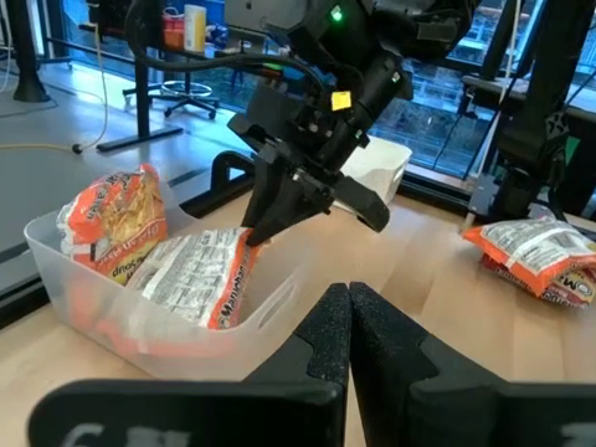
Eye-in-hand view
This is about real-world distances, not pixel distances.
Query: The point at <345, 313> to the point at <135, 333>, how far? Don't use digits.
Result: twenty-five centimetres
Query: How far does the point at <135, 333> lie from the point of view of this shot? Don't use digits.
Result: twenty-nine centimetres
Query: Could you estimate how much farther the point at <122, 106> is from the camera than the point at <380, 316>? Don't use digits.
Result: three hundred forty-five centimetres
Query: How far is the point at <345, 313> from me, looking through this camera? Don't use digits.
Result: eight centimetres
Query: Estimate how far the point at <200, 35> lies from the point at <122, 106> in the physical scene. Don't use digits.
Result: one hundred sixty-seven centimetres
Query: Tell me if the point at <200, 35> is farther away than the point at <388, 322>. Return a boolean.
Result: true
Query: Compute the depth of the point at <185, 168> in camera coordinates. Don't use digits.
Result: two hundred seventy-three centimetres
